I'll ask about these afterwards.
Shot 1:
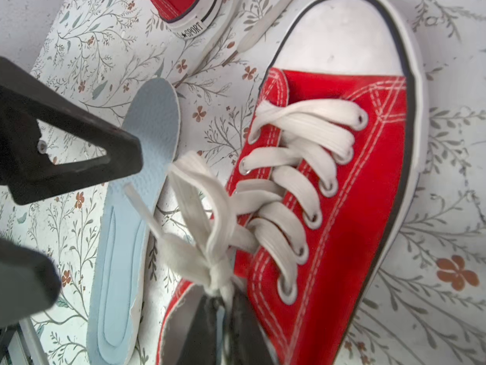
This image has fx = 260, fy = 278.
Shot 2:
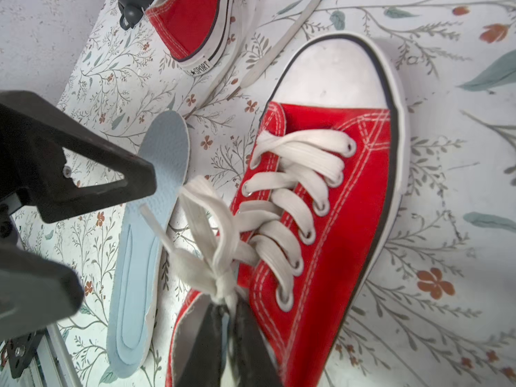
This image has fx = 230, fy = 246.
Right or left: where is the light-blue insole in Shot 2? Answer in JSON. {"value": "left"}
